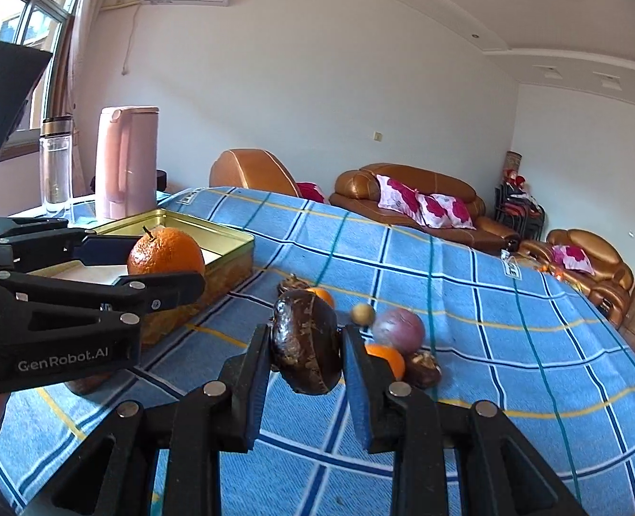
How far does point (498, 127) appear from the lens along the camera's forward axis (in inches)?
131.78

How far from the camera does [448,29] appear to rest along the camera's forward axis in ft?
8.271

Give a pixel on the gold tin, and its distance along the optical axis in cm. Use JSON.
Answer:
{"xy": [224, 239], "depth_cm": 39.9}

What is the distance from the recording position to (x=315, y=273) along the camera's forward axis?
410 mm

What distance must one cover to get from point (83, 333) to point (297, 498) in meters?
0.151

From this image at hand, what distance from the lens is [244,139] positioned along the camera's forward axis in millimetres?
2405

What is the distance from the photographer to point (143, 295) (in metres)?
0.105

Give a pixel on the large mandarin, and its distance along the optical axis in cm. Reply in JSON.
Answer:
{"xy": [166, 254], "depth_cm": 14.1}

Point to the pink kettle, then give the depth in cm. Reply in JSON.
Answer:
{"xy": [126, 163], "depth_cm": 42.4}

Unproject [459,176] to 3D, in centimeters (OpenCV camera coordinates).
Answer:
(185.4, -104.6, 337.9)

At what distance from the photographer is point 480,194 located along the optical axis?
3.604 metres

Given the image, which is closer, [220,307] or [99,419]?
[99,419]

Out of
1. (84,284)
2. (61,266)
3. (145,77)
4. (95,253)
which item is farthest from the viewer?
(145,77)

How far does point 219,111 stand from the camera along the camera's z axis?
7.284ft

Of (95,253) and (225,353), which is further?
(225,353)

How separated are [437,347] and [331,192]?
270.4cm

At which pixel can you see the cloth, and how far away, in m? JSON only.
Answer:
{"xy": [467, 291], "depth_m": 0.399}

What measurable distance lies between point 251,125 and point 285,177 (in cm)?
128.8

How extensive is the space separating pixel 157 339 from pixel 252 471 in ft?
0.492

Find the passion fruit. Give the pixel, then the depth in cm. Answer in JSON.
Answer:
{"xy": [397, 329], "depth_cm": 25.6}

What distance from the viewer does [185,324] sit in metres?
0.266

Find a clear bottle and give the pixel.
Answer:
[57,163]

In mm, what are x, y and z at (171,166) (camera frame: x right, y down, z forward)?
(-1287, -810, 2265)
